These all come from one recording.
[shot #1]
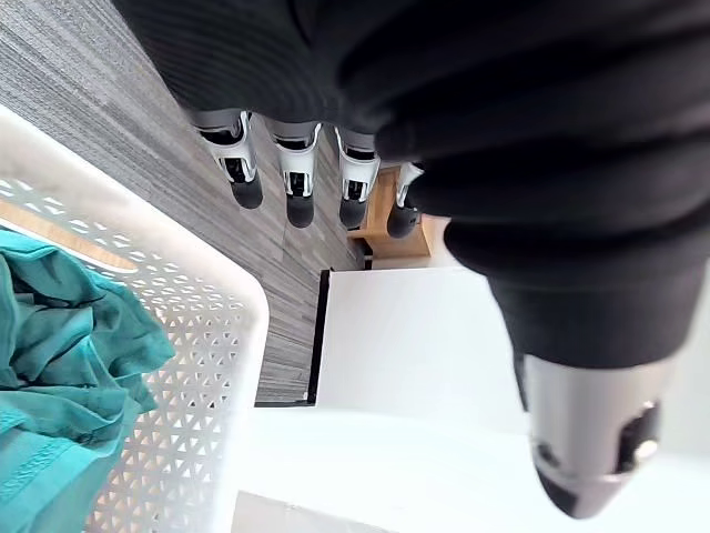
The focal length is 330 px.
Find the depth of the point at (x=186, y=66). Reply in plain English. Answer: Its depth is about 6.9 centimetres.
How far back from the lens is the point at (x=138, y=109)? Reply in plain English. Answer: Roughly 73.5 centimetres from the viewpoint.
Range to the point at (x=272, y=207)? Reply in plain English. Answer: Its depth is about 115.5 centimetres.
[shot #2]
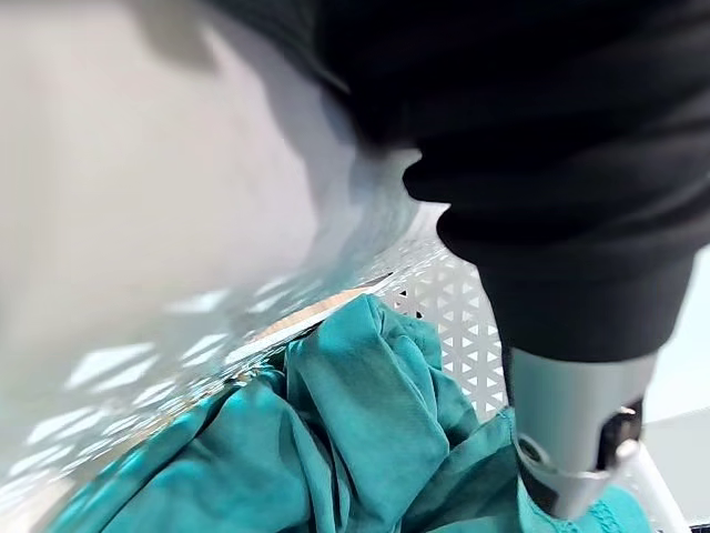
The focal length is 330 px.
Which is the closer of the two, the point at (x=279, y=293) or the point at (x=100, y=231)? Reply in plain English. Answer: I'd say the point at (x=100, y=231).
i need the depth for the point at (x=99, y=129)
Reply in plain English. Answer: About 3.6 centimetres from the camera.
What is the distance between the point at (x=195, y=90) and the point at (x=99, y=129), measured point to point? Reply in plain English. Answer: Best guess: 1.1 centimetres.
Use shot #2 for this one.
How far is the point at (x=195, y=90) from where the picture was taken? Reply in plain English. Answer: About 4.0 centimetres.
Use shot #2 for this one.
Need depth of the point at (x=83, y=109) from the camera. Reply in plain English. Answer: 3.5 centimetres or so.
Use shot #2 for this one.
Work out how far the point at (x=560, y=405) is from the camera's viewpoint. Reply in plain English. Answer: I'd estimate 7.4 centimetres.
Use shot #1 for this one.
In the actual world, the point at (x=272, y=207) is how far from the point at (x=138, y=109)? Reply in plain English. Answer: ~47.2 centimetres
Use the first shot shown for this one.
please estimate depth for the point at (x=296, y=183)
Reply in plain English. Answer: The depth is 16.8 centimetres.
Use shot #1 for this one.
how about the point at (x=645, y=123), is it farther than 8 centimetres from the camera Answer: no
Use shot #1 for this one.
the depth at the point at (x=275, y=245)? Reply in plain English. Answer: That's 116.1 centimetres.
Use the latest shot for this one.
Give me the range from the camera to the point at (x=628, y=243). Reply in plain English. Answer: Close to 5.1 centimetres.
